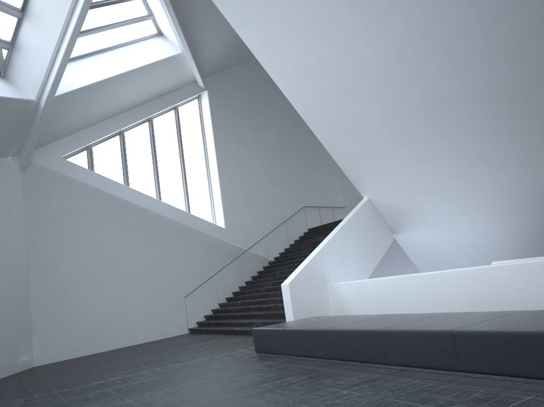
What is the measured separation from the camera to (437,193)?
46.4ft

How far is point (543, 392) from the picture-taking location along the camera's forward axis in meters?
4.57

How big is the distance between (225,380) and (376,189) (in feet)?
32.9

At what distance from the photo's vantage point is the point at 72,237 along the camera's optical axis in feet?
50.2

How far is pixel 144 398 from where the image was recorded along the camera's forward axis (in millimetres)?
7074

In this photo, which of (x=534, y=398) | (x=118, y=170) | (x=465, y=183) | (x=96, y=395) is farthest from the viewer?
(x=118, y=170)

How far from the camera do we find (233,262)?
780 inches

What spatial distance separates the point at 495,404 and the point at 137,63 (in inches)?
586

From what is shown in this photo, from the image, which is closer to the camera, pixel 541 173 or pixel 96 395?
pixel 96 395

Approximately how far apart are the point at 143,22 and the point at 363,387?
14.5 m

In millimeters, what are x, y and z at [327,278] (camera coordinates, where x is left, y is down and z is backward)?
(-1512, 2055, -13607)

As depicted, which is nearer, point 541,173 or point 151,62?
point 541,173

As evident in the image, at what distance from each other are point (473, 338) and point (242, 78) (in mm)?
19048

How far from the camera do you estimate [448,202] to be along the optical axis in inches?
561

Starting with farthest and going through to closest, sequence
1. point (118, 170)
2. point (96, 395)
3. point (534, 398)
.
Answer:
point (118, 170) → point (96, 395) → point (534, 398)

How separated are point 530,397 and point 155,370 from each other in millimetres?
7105

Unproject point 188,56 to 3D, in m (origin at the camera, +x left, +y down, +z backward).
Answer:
(2.97, -5.22, -17.60)

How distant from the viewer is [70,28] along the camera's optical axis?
1205 centimetres

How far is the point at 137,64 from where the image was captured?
16.2 metres

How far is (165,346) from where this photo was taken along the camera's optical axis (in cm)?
1416

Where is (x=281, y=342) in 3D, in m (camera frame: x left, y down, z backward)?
(-0.16, 2.34, -8.37)

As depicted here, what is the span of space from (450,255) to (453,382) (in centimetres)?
1256
